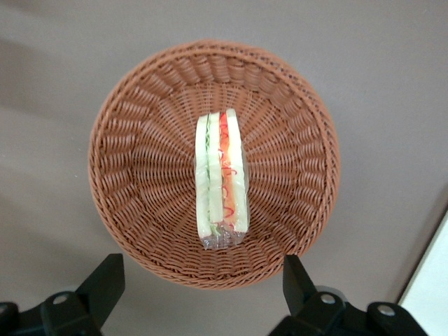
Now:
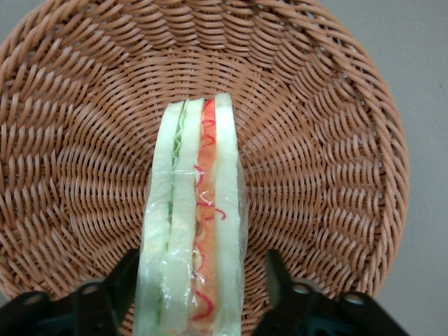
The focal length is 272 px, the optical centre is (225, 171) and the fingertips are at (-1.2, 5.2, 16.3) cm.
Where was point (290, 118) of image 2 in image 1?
[272, 119]
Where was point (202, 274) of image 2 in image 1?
[228, 198]
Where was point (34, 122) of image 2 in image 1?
[122, 133]
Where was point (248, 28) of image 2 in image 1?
[242, 71]
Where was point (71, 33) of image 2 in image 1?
[145, 83]
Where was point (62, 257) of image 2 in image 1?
[138, 215]
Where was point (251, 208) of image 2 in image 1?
[252, 176]
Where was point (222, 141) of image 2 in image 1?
[232, 136]
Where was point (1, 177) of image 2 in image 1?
[106, 166]
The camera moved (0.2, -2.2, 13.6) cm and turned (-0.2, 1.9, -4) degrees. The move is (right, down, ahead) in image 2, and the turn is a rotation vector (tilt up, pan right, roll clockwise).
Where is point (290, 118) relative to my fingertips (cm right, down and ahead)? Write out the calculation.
Same point in image 1: (272, 119)
Lens distortion: small
With the camera's turn undone = (272, 119) rotated by (0.2, -1.9, 4) degrees = (266, 121)
Parallax in x = 266 - 290 = -24 px
Pixels from centre = 266 - 225 = 41 px
Depth = (focal length · move right - pixels from centre · move ahead) / parallax = (272 · 0.2 - 41 · 13.6) / (-24) = (54.4 - 557.6) / (-24) = -503.2 / (-24) = 21.0 cm
Right of the camera = (x - centre x) · depth / focal length = (290 - 225) · 21.0 / 272 = 5.0 cm
Down from the camera = (y - centre y) · depth / focal length = (118 - 171) · 21.0 / 272 = -4.1 cm
Offset = (right, down, depth) - fingertips = (5.0, -4.1, 21.0) - (-1.2, 5.2, 16.3) = (6.2, -9.3, 4.7) cm
Would the fingertips close on that exact spot? no
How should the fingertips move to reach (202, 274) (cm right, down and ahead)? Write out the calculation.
Same point in image 1: (228, 198)
Lens distortion: small
With the camera's turn undone = (228, 198) rotated by (0.2, -1.9, 4) degrees = (217, 197)
Parallax in y = 197 - 274 = -77 px
Pixels from centre = 197 - 171 = 26 px
Depth = (focal length · move down - pixels from centre · move ahead) / parallax = (272 · (-2.2) - 26 · 13.6) / (-77) = (-598.4 - 353.6) / (-77) = -952 / (-77) = 12.4 cm
Right of the camera = (x - centre x) · depth / focal length = (202 - 225) · 12.4 / 272 = -1.0 cm
Down from the camera = (y - centre y) · depth / focal length = (274 - 171) · 12.4 / 272 = 4.7 cm
Offset = (right, down, depth) - fingertips = (-1.0, 4.7, 12.4) - (-1.2, 5.2, 16.3) = (0.2, -0.5, -3.9) cm
Would the fingertips close on that exact spot? maybe
